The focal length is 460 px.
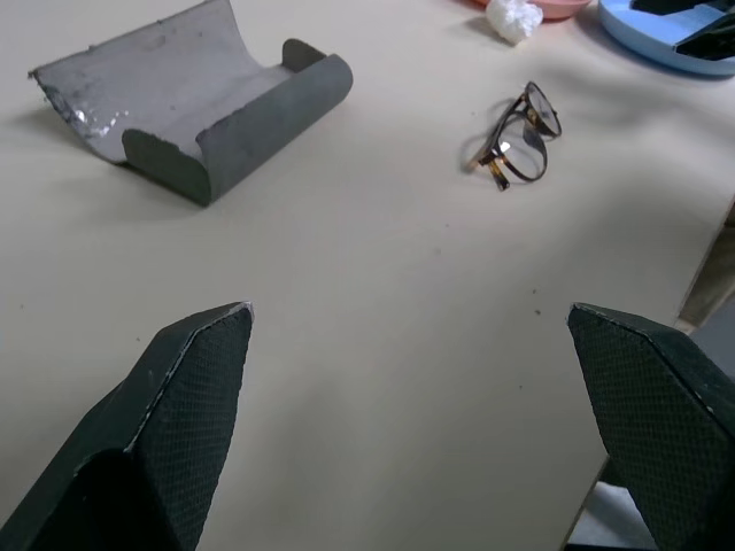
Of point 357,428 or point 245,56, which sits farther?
point 245,56

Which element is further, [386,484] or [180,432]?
[386,484]

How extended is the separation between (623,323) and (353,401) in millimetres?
112

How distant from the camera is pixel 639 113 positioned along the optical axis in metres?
0.396

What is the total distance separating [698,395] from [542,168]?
10.81 inches

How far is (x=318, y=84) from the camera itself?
0.291 metres

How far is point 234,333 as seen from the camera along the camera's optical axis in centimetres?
9.1

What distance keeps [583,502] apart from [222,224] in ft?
0.650

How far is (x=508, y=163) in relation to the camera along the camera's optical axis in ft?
0.981

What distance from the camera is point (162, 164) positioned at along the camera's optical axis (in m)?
0.227

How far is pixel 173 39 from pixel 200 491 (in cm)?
29.9

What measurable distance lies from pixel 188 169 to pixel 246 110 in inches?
1.73

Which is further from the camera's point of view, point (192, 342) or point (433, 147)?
point (433, 147)

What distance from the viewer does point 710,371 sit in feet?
0.219

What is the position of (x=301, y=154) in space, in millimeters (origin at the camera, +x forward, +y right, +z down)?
(276, -41, -76)

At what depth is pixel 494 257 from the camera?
0.804ft

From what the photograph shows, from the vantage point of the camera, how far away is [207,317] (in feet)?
0.280

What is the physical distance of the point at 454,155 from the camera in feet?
0.989

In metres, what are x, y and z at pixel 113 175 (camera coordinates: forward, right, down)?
(0.236, -0.135, -0.055)

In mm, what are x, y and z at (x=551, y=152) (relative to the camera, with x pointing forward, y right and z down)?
(325, 131, -92)

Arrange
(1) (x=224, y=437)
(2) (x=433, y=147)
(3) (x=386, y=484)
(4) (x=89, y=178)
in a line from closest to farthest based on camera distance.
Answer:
(1) (x=224, y=437) < (3) (x=386, y=484) < (4) (x=89, y=178) < (2) (x=433, y=147)

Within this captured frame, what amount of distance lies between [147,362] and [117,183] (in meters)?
0.201

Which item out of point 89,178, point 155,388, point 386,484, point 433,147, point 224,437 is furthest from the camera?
point 433,147
